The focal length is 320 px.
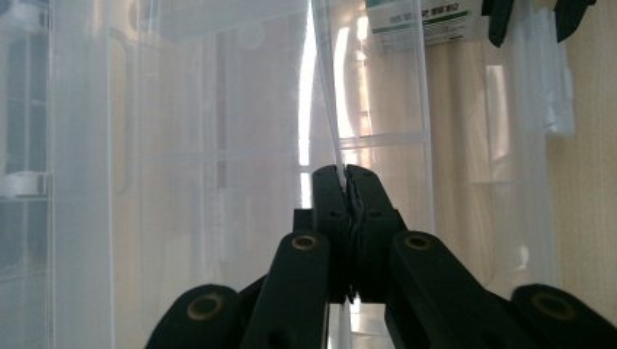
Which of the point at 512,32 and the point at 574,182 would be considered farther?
the point at 574,182

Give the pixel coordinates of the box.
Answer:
(219,146)

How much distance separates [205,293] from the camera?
6.0 cm

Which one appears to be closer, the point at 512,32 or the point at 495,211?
the point at 512,32

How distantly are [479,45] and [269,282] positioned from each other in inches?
10.93

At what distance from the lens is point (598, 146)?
9.06 inches

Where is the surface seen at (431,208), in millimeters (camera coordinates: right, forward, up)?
(104, 265, -30)

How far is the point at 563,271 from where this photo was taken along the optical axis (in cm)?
23.5

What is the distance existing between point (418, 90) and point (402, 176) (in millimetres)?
77

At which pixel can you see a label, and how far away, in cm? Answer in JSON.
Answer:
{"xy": [427, 18], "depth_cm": 22.6}

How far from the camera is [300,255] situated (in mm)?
70

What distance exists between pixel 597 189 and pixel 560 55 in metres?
0.114

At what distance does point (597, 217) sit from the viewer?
0.229 m

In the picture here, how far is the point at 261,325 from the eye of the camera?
52 millimetres

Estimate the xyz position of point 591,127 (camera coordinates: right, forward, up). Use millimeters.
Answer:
(210, 232, 34)

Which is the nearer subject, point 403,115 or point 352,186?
point 352,186

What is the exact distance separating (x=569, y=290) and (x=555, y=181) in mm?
82

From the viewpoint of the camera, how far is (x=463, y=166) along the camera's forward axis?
0.259m

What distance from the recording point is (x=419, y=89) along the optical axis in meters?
0.274
